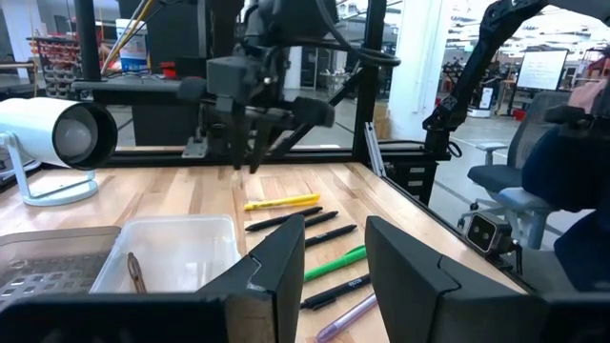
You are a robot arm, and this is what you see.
Question: how far is the black pen at (322, 299) in front of gripper along the direction its pointing
Answer: 18.0 cm

Question: Sideways distance, fingertips to the purple pen at (355, 313)?
Answer: 3.9 cm right

Question: If I'm the end effector, what's the offset to the green pen at (356, 253) from my fingertips?
Answer: 5.6 cm right, 19.2 cm down, 26.5 cm forward

Question: In the gripper's own coordinates, how far up or down is the purple pen at (355, 313) from its approach axis?
Answer: 19.3 cm down

